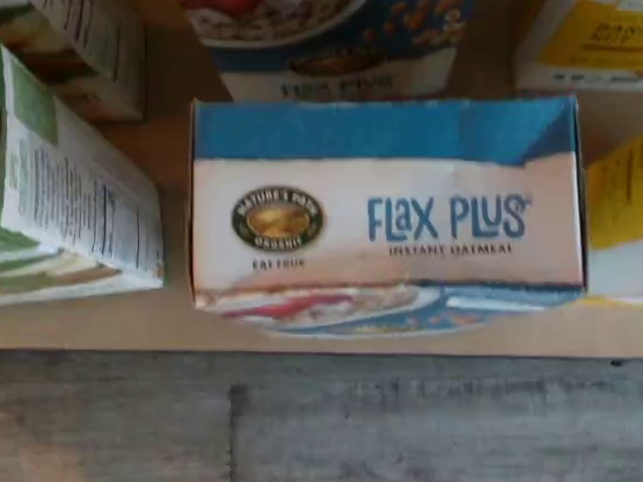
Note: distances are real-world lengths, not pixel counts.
The point at x=247, y=433 lies at a distance from the point at x=546, y=80 of about thirty centimetres.
Relative to the camera, the point at x=48, y=392 sits at a depth of fifty centimetres.
The camera is separated from the point at x=118, y=17 by thirty-nine centimetres.
Measured from the camera, the point at x=240, y=55 is thirty-three centimetres away.
The segment joining the point at x=48, y=392 and the point at x=118, y=17 has a length of twenty-six centimetres.
The point at x=469, y=373 sits forty-eight centimetres from the camera.
The distance from the camera to the point at x=115, y=451 exceeds that to the point at x=546, y=80 by eight centimetres.
The point at x=247, y=433 lies at roughly forty-nine centimetres from the camera.
